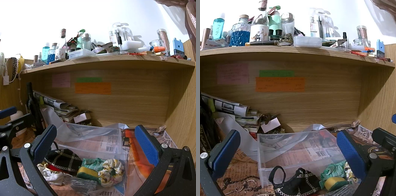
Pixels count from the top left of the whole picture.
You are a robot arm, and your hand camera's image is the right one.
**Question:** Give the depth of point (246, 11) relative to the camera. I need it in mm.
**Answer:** ~387 millimetres

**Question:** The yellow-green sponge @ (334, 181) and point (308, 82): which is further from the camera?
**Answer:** Point (308, 82)

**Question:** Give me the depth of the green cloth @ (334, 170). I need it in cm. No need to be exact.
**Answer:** ~24 centimetres

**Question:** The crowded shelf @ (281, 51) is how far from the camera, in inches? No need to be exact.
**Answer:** ~10 inches

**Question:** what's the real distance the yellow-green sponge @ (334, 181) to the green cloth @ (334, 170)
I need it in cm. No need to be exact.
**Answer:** ~4 centimetres

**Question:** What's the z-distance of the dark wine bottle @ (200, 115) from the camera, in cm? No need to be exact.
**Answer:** ~22 centimetres

